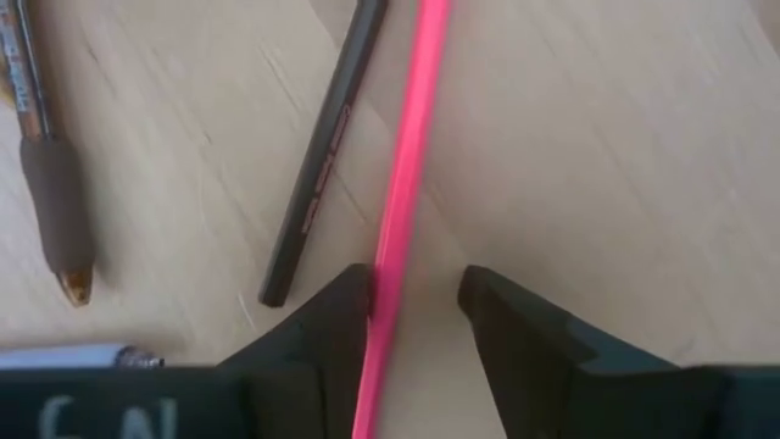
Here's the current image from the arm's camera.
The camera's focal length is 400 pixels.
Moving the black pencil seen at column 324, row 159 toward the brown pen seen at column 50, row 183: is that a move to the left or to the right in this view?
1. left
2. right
1. left
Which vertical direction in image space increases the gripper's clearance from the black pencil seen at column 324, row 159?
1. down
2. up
1. down
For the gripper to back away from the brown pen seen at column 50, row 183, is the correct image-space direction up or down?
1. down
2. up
1. down
